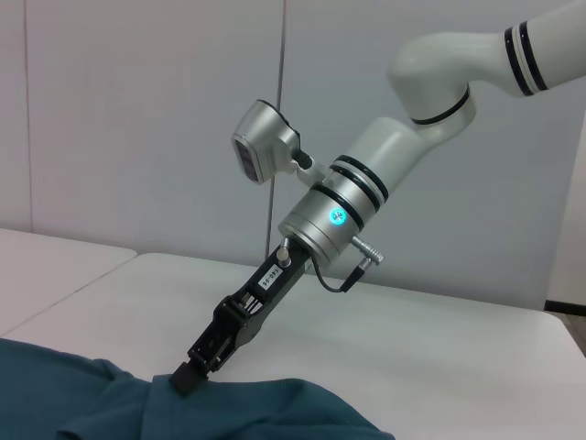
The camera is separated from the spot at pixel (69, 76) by 82.5 cm.
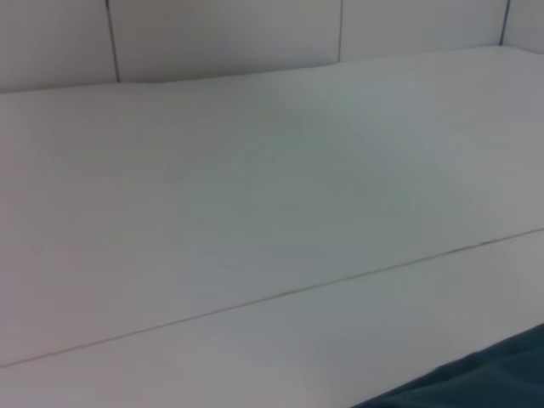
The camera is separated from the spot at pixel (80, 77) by 81.7 cm.
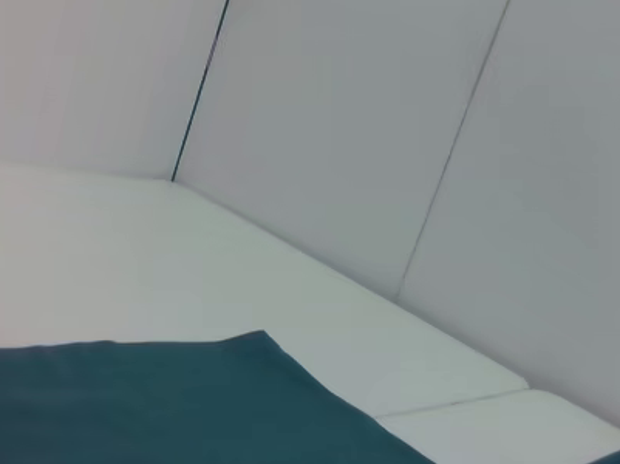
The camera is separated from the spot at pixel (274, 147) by 121.3 cm.
